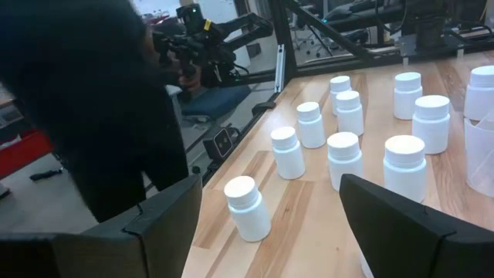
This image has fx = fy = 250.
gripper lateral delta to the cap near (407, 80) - Right 23.6 centimetres.
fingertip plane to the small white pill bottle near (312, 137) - 29.3 centimetres.
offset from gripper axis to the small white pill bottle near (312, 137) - Right 9.5 centimetres, down 8.5 centimetres.
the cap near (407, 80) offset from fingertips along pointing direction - 30.0 centimetres.
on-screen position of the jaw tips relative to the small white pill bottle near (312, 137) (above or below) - Below.
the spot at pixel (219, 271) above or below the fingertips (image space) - Below.
